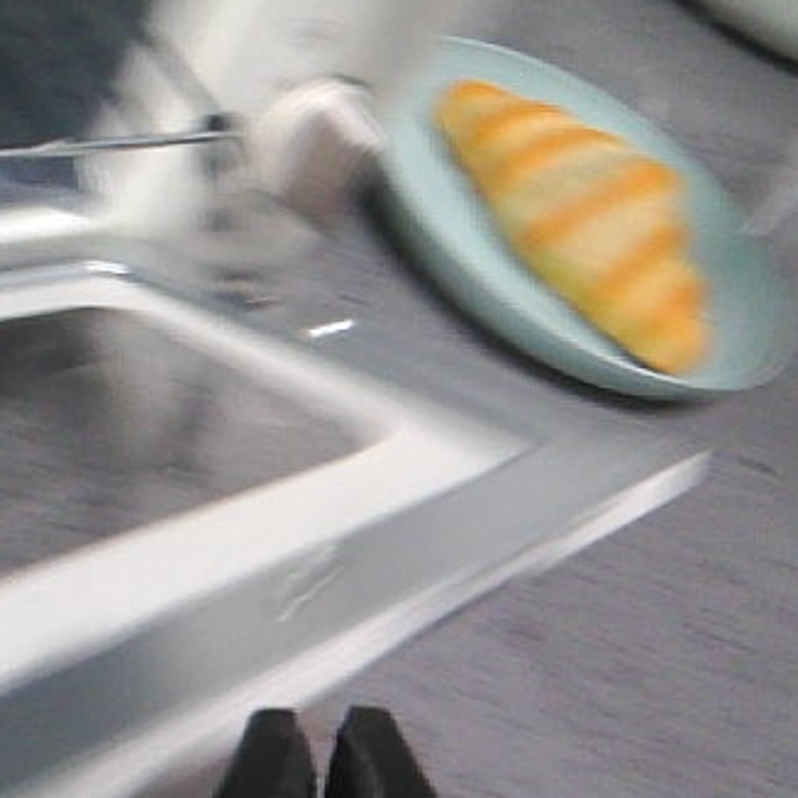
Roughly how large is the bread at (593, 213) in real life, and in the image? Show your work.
Real size ≈ 13.0 cm
Edges: (448, 88), (701, 306)
Apparent size = √((701 − 448)² + (306 − 88)²) = 334 px
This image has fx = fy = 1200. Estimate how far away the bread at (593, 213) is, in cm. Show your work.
Distance from the camera = focal length × real size / apparent size = 1200 × 13.0 / 334 = 46.7 cm
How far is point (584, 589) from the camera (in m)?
0.364
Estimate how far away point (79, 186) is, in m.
0.321
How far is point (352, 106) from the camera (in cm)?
28.7
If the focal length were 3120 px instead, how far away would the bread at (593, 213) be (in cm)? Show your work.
Distance from the camera = focal length × real size / apparent size = 3120 × 13.0 / 334 = 121.4 cm
